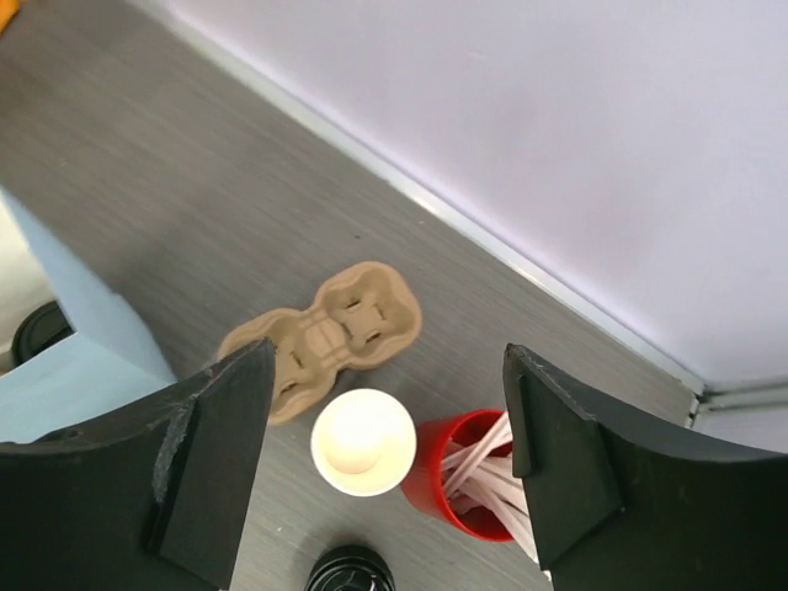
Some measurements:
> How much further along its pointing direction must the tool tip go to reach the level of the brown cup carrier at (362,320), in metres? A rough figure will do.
~0.25 metres.
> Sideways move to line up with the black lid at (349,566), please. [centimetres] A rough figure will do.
4 centimetres to the left.
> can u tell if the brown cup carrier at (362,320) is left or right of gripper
Left.
